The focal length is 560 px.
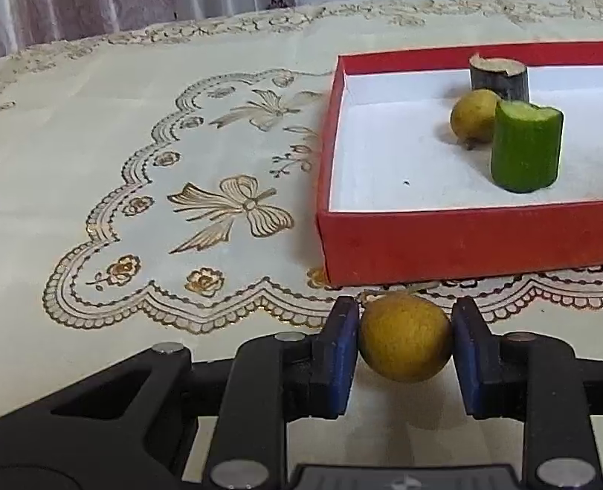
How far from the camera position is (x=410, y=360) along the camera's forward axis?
0.446 feet

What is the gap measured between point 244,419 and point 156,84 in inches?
16.51

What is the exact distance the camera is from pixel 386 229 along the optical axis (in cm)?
19.5

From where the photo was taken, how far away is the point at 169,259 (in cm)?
24.9

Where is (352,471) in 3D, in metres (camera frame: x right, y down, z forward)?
(0.005, 0.028, 0.065)

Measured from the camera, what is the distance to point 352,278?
21.3 centimetres

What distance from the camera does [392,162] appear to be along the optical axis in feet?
0.941

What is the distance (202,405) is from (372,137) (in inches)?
9.30

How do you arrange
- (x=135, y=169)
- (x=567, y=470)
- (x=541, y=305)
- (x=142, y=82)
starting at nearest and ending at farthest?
1. (x=567, y=470)
2. (x=541, y=305)
3. (x=135, y=169)
4. (x=142, y=82)

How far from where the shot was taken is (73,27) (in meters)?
0.915

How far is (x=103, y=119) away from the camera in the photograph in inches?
15.90

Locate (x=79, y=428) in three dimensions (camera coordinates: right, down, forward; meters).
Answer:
(-0.033, 0.027, 0.073)

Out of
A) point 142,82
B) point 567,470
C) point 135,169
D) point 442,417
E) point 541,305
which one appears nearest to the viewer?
point 567,470

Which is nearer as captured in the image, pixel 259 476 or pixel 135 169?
pixel 259 476

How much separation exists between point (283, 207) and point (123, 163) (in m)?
0.129

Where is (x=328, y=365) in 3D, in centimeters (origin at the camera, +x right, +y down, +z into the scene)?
(0.5, 2.4, 10.8)

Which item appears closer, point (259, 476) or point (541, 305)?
point (259, 476)

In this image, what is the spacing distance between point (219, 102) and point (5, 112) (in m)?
0.228

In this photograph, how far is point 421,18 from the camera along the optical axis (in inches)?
19.90

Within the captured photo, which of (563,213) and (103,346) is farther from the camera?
(103,346)

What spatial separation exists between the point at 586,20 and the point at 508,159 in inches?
13.88

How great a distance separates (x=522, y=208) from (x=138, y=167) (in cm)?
23.2

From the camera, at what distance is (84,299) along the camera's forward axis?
0.770ft
